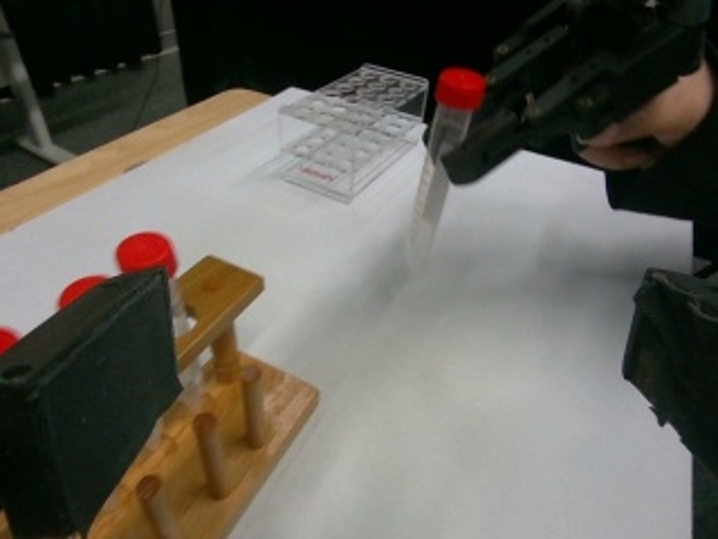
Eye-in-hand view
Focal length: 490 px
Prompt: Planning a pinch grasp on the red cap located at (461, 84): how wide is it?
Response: ~2.1 cm

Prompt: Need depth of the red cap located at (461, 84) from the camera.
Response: ~21.6 cm

